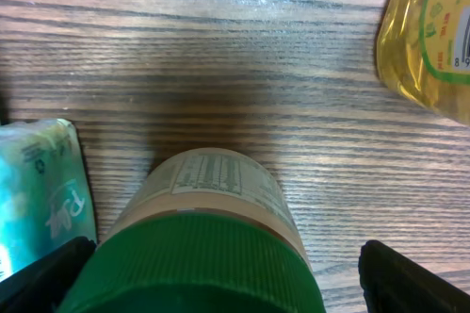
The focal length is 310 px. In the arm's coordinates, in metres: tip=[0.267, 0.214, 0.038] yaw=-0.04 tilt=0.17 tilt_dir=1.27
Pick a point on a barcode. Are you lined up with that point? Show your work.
Barcode: at (463, 51)
Where the gripper would land: (230, 192)
Error right in the picture ≈ 0.061 m
Error up in the picture ≈ 0.061 m
Picture right, in the arm's axes = (cos(yaw), sin(yaw)) = (cos(-0.04), sin(-0.04)) = (0.999, -0.040)
Picture up, in the arm's axes = (-sin(yaw), cos(yaw)) = (0.040, 0.999)
Move = error right × picture right + error up × picture up = 0.061 × (0.999, -0.040) + 0.061 × (0.040, 0.999) = (0.063, 0.058) m
Target = tip + move = (0.267, 0.214) + (0.063, 0.058) = (0.330, 0.272) m
Length of the move = √(0.063² + 0.058²) = 0.086 m
Lined up (within 0.02 m)? 0.086 ≥ 0.02, so no
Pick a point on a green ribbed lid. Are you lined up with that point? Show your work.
Green ribbed lid: at (209, 256)
Where the gripper would land: (230, 192)
Error right in the picture ≈ -0.006 m
Error up in the picture ≈ 0.020 m (as if seen from straight overhead; perspective puts the point's pixel below the landing spot)
Picture right, in the arm's axes = (cos(yaw), sin(yaw)) = (cos(-0.04), sin(-0.04)) = (0.999, -0.040)
Picture up, in the arm's axes = (-sin(yaw), cos(yaw)) = (0.040, 0.999)
Move = error right × picture right + error up × picture up = -0.006 × (0.999, -0.040) + 0.020 × (0.040, 0.999) = (-0.005, 0.020) m
Target = tip + move = (0.267, 0.214) + (-0.005, 0.020) = (0.262, 0.234) m
Length of the move = √((-0.005)² + 0.020²) = 0.021 m
Lined up (within 0.02 m)? 0.021 ≥ 0.02, so no
